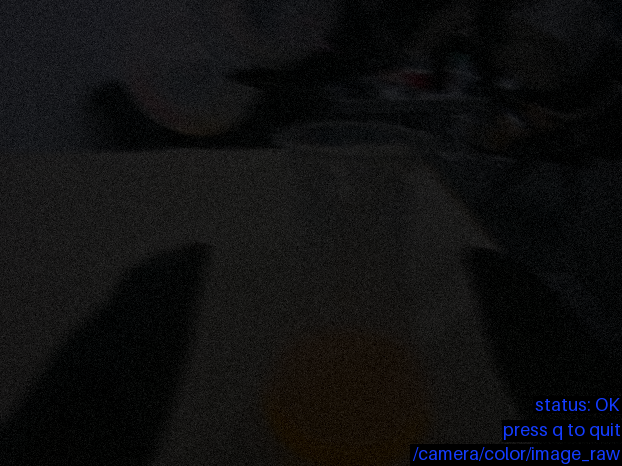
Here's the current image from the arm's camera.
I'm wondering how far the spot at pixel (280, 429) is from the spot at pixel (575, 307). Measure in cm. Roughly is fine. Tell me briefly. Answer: Just about 15 cm.
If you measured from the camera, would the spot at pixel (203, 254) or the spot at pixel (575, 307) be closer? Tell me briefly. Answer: the spot at pixel (575, 307)
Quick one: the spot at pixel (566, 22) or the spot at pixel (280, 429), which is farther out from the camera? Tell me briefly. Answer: Looks like the spot at pixel (566, 22).
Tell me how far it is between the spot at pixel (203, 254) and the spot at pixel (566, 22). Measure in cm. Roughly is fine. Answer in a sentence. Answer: It's about 26 cm.
